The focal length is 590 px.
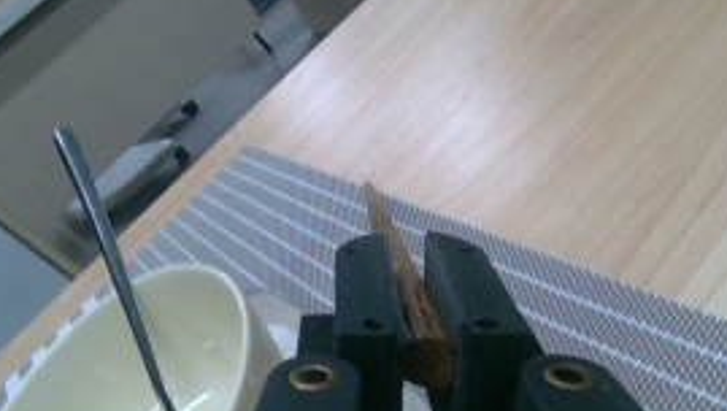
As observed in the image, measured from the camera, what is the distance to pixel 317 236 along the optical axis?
1.027 ft

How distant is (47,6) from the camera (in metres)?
1.258

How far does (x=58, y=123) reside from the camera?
1329 millimetres

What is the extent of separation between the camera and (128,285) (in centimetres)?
22.6

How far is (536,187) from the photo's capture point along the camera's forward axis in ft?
0.853

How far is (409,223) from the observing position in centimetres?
28.4

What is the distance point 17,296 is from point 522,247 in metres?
1.397

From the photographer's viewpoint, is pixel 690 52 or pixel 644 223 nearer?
pixel 644 223

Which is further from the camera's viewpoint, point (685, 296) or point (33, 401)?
point (33, 401)

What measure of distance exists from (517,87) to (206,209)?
0.213 m

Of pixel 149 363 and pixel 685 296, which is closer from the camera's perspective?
pixel 685 296

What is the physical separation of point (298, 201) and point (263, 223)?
25mm

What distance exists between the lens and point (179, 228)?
0.397 metres

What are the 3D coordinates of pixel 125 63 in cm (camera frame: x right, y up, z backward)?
(-56.0, 33.2, -138.9)

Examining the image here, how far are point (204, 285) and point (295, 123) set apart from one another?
219 millimetres

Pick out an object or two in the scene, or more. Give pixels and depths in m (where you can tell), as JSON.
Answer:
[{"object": "thin brown wooden stick", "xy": [385, 225]}, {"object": "striped placemat", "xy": [636, 333], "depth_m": 0.190}, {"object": "metal spoon", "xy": [112, 263], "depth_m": 0.229}]

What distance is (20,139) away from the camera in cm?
128.8

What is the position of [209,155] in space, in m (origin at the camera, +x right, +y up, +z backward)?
(-0.119, 0.038, -0.453)
